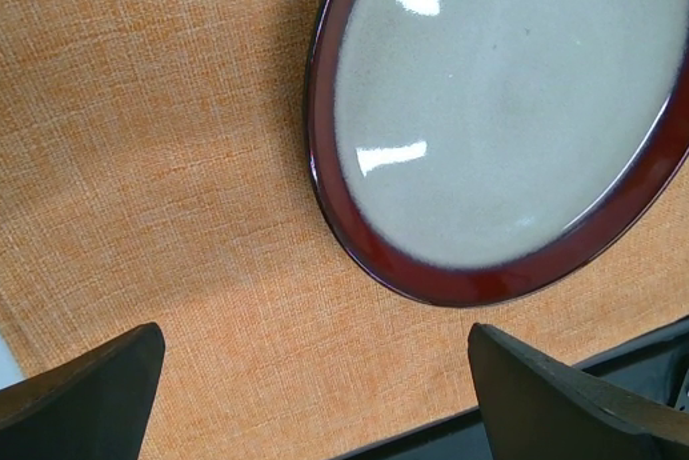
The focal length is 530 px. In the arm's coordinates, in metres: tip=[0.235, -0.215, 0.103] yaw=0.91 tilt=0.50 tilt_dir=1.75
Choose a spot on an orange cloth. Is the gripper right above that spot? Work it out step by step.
Orange cloth: pixel (95, 126)
Where the gripper would land: (247, 224)
Error right in the picture ≈ -0.050 m
Error up in the picture ≈ 0.045 m
Picture right, in the arm's axes = (cos(yaw), sin(yaw)) = (cos(0.91), sin(0.91)) = (0.614, 0.790)
Picture up, in the arm's axes = (-sin(yaw), cos(yaw)) = (-0.790, 0.614)
Move = error right × picture right + error up × picture up = -0.050 × (0.614, 0.790) + 0.045 × (-0.790, 0.614) = (-0.066, -0.012) m
New position = tip + move = (0.235, -0.215) + (-0.066, -0.012) = (0.169, -0.227) m
Length of the move = √((-0.066)² + (-0.012)²) = 0.067 m
Lined up (within 0.02 m)? 0.067 ≥ 0.02, so no
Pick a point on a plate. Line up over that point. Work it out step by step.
Plate: pixel (509, 99)
Where the gripper would land: (247, 224)
Error right in the picture ≈ 0.114 m
Error up in the picture ≈ 0.043 m
Picture right, in the arm's axes = (cos(yaw), sin(yaw)) = (cos(0.91), sin(0.91)) = (0.614, 0.790)
Picture up, in the arm's axes = (-sin(yaw), cos(yaw)) = (-0.790, 0.614)
Move = error right × picture right + error up × picture up = 0.114 × (0.614, 0.790) + 0.043 × (-0.790, 0.614) = (0.036, 0.116) m
New position = tip + move = (0.235, -0.215) + (0.036, 0.116) = (0.271, -0.099) m
Length of the move = √(0.036² + 0.116²) = 0.121 m
Lined up to begin with (within 0.02 m)? 0.121 ≥ 0.02, so no
